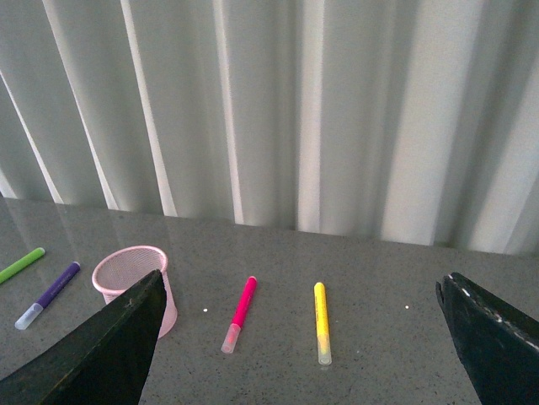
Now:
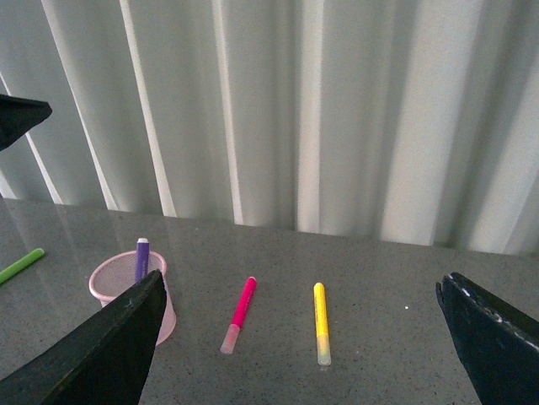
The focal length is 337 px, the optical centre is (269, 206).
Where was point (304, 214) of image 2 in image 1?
[305, 214]
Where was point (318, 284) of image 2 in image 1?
[319, 284]
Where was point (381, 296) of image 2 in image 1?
[382, 296]
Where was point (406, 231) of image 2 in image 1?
[406, 231]
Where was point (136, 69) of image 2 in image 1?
[137, 69]
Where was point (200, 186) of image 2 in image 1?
[201, 185]
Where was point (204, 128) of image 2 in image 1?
[204, 128]
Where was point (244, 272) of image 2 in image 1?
[245, 271]
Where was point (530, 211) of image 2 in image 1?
[530, 211]
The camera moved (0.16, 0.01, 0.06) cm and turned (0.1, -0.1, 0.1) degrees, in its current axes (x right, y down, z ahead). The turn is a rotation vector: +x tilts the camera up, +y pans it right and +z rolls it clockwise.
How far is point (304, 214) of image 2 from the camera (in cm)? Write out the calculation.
Same point in image 1: (305, 214)
Lens distortion: small
With the camera's turn undone = (305, 214) rotated by (-0.1, 0.1, -0.1) degrees = (306, 215)
Disparity in x = 306 - 304 = 2 px, too small to triangulate
Depth ≈ 65.5 cm
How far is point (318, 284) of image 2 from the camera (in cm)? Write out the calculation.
Same point in image 1: (319, 284)
Lens distortion: small
With the camera's turn undone = (319, 284) rotated by (-0.1, 0.1, -0.1) degrees = (320, 285)
Disparity in x = 320 - 318 = 2 px, too small to triangulate
Depth ≈ 50.9 cm
